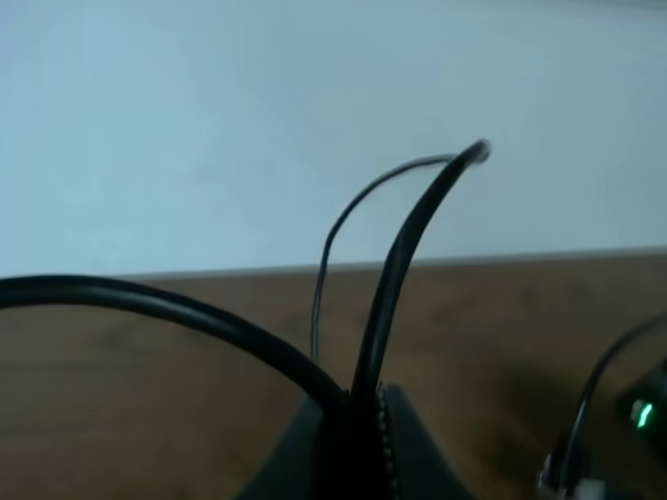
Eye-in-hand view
Identify whichever of pixel x=314, y=224 and pixel x=229, y=135 lies farther from the camera.
Answer: pixel x=314, y=224
What distance separates pixel x=153, y=127 from the camera, in centimeters?
Answer: 47.7
Please tell me the depth of pixel x=286, y=421 as seen from the camera. (Unit: centimeters)
Answer: 45.4
Let me know the depth of pixel x=591, y=259. (Unit: centimeters)
Answer: 70.7
what is distance of pixel x=407, y=309 to the camera
(Unit: centimeters)
Answer: 58.8
Tell me how far into the scene pixel x=142, y=372 sits, measured from the camera. (Unit: centimeters)
Answer: 48.4
Please estimate how far pixel x=407, y=309 lies from pixel x=591, y=259. (Unit: centimeters)
Answer: 34.6
